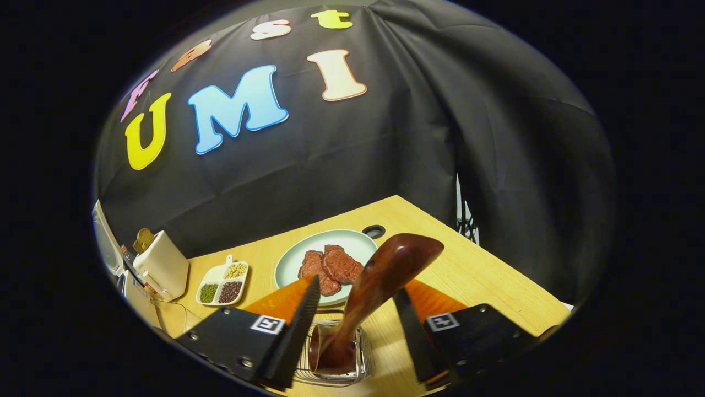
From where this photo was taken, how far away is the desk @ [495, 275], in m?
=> around 0.198 m
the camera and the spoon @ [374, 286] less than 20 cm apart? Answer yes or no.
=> yes
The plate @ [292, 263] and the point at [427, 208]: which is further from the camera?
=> the point at [427, 208]
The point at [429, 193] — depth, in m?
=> around 0.641 m
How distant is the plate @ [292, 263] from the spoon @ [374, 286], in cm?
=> around 29.6 cm
